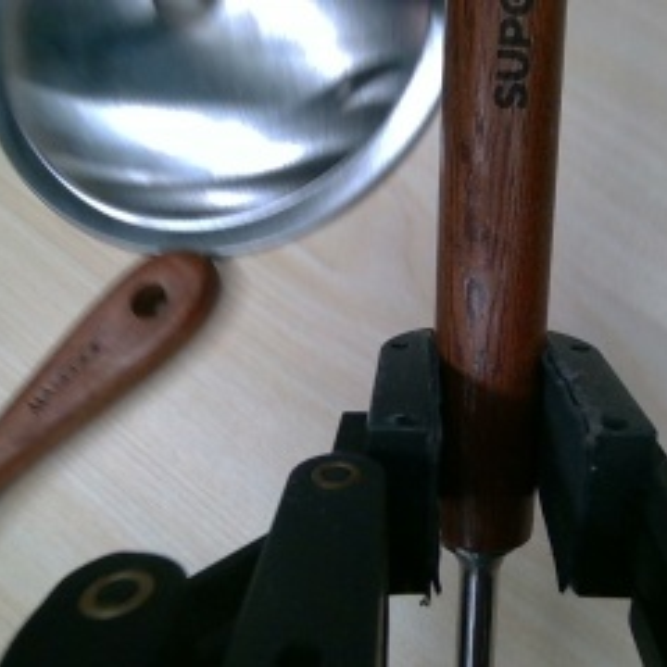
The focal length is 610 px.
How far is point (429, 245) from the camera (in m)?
0.163
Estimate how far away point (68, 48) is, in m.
0.174
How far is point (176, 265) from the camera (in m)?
0.156
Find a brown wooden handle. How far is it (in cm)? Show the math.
Position in the image: (504, 34)
Edges: (440, 272), (546, 277)
Size in pixels = √((546 − 440)² + (277 − 272)²) = 106 px
Physical size ≈ 1.5 cm
Distance = focal length × physical size ÷ size in pixels = 610 × 1.5 ÷ 106 = 8.6 cm
